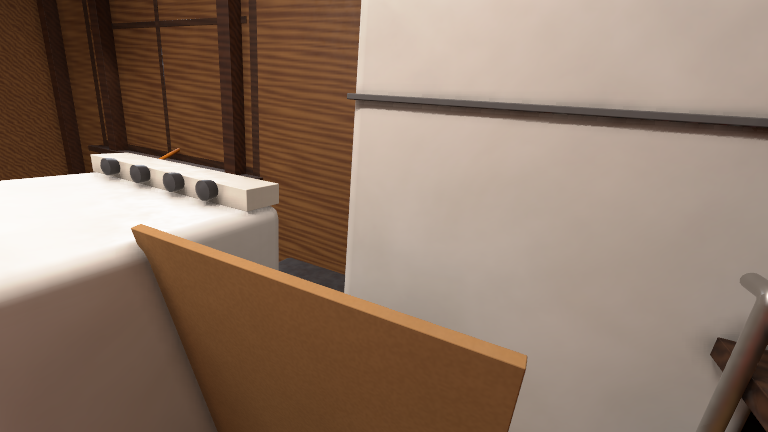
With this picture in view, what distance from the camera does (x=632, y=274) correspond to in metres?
0.55

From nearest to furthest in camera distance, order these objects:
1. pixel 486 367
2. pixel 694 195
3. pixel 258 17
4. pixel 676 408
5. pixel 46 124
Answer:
pixel 486 367, pixel 694 195, pixel 676 408, pixel 258 17, pixel 46 124

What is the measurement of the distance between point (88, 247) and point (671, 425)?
3.537ft

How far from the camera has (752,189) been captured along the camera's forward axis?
464mm

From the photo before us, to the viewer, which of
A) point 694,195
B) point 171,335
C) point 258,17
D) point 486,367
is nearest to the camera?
point 486,367

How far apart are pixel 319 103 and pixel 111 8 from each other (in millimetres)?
1837

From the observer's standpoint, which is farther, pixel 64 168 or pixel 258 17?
pixel 64 168

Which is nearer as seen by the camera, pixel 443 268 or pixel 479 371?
pixel 479 371

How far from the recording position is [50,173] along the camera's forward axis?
278.8 cm

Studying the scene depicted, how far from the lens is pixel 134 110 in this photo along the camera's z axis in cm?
240.8

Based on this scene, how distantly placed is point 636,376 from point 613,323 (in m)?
0.10

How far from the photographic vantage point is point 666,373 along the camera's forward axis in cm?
56.0

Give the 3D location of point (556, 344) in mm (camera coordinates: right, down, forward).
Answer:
(329, 245, 629)

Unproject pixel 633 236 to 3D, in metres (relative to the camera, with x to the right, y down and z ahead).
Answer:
(0.407, 0.033, 0.538)

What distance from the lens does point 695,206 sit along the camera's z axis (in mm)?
495

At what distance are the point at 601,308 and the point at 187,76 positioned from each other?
2462 millimetres

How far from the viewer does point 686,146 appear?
48.5cm

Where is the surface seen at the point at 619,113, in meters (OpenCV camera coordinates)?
(0.358, -0.156, 0.501)

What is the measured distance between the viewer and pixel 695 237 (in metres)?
0.50

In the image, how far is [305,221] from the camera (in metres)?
1.94

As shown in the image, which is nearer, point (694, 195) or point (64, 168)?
point (694, 195)

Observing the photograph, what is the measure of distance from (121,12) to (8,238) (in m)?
2.42

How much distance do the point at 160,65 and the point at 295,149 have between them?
120.0 centimetres
